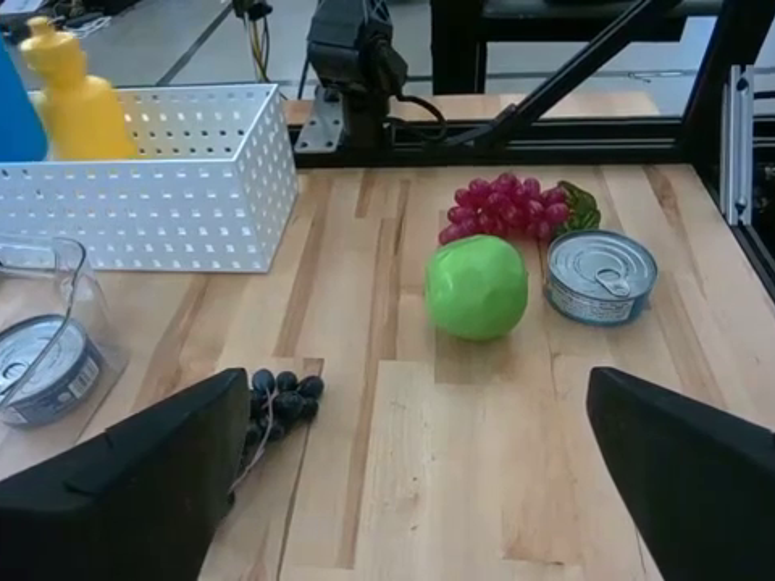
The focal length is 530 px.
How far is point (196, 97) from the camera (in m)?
0.523
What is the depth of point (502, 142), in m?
0.585
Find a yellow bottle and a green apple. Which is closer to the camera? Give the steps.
Yellow bottle: at (76, 105), depth: about 46.4 cm
Green apple: at (475, 288), depth: about 37.3 cm
Comparison: 37.3 < 46.4
Answer: green apple
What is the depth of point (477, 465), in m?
0.346
